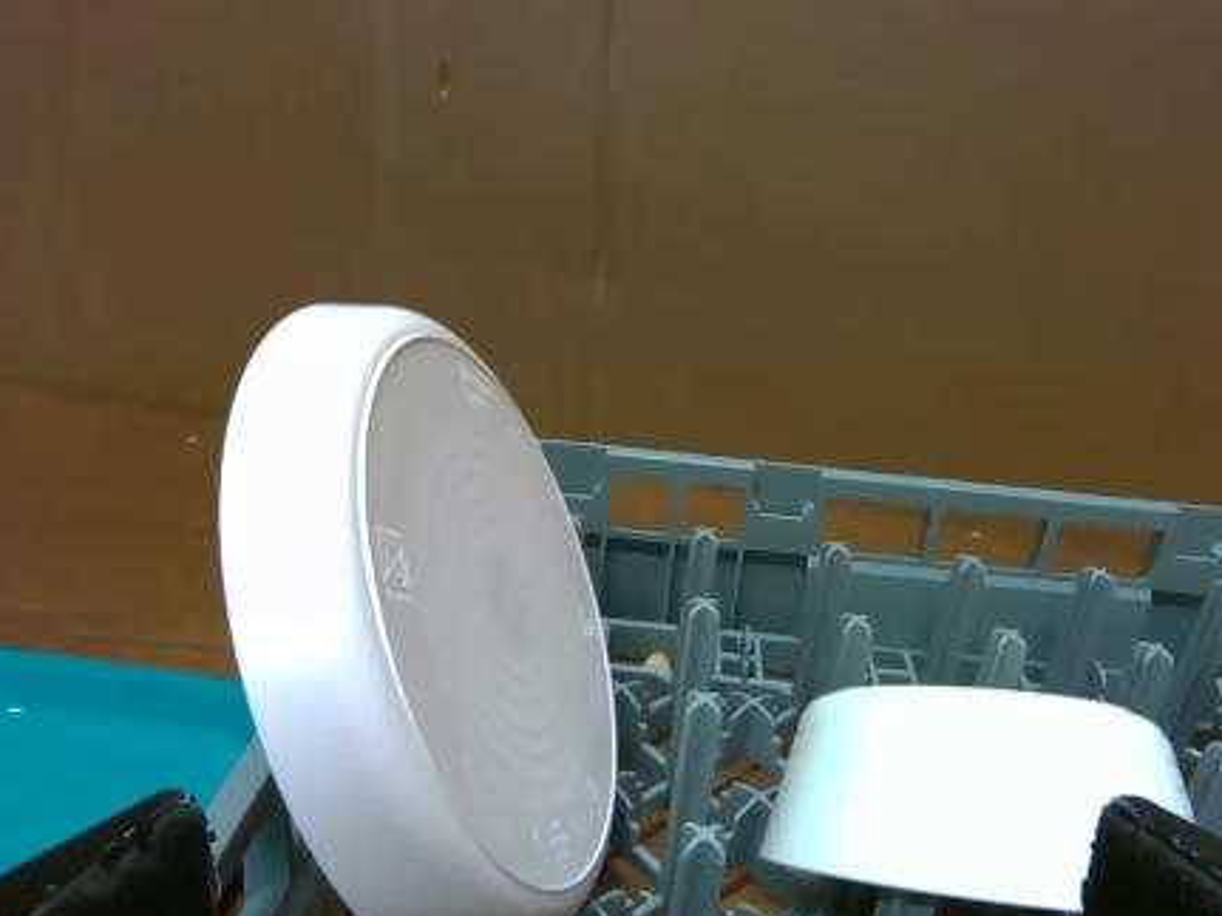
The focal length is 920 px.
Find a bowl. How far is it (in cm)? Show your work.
Pixel: (968, 803)
Edges: (967, 899), (998, 689)
Apparent size = √((998 - 967)² + (899 - 689)²) = 212 px
Actual size ≈ 5.1 cm
Distance = focal length × actual size / apparent size = 920 × 5.1 / 212 = 22.1 cm
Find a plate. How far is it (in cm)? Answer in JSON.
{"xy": [432, 667], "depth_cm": 19.7}
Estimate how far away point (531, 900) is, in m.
0.21
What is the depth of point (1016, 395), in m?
0.59
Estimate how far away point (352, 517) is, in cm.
18.4
